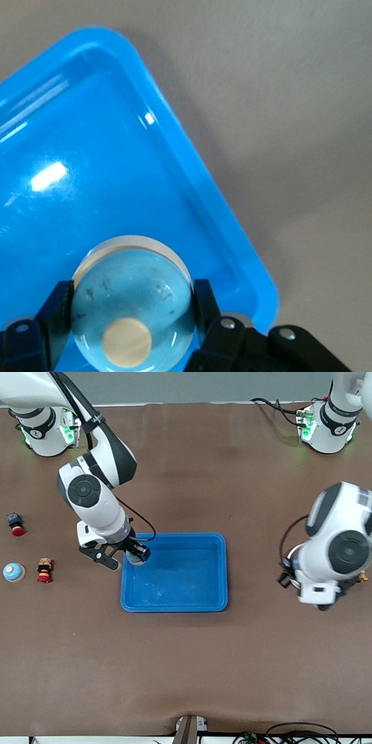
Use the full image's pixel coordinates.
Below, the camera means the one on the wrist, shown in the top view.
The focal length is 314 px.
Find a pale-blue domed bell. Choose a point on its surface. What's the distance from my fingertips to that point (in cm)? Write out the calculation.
Where the fingertips would meet: pixel (133, 293), depth ≈ 16.4 cm
Pale-blue domed bell: pixel (132, 310), depth ≈ 12.7 cm
Ahead = object depth - fingertip depth = 12.7 - 16.4 = -3.7 cm
Right of the fingertips ≈ 0.2 cm
Down from the fingertips ≈ -0.7 cm
Distance = √(ahead² + right² + down²) = √((-3.7)² + 0.2² + (-0.7)²) = 3.8 cm
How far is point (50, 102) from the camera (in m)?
0.253
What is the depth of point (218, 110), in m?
0.245
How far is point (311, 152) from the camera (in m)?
0.242
